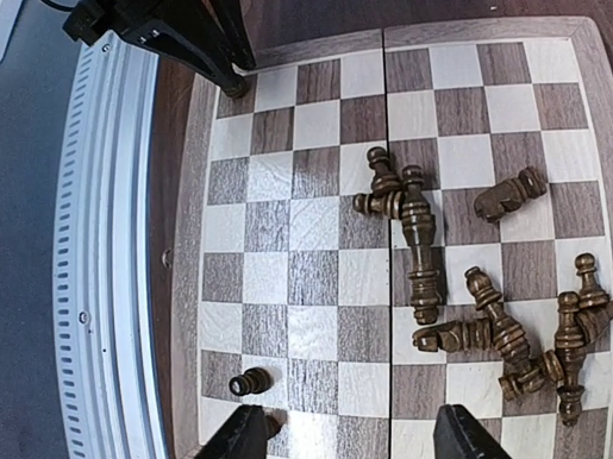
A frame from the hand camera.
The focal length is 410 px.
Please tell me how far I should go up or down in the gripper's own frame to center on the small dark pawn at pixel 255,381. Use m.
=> The gripper's vertical error to the small dark pawn at pixel 255,381, expressed in its own frame, is 0.082 m down.
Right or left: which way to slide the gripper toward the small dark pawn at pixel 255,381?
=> From what I can see, left.
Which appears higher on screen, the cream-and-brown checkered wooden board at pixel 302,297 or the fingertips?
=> The cream-and-brown checkered wooden board at pixel 302,297 is higher in the image.
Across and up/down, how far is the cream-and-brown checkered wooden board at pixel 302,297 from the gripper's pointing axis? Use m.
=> It's 0.025 m to the left and 0.045 m down.
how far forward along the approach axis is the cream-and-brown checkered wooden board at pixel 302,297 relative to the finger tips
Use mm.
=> 120 mm along the approach axis.
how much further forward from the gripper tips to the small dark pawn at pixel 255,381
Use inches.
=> 3.5 in more.
